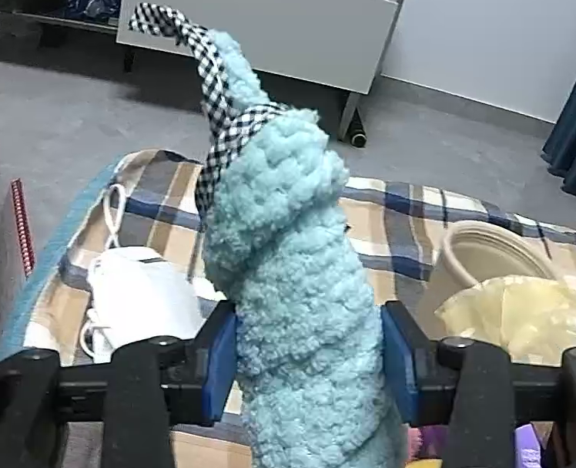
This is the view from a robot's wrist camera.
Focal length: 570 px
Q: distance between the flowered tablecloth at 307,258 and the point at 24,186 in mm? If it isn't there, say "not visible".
not visible
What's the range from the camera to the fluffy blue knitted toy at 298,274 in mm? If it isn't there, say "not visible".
120
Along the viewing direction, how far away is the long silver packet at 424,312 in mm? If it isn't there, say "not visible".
not visible
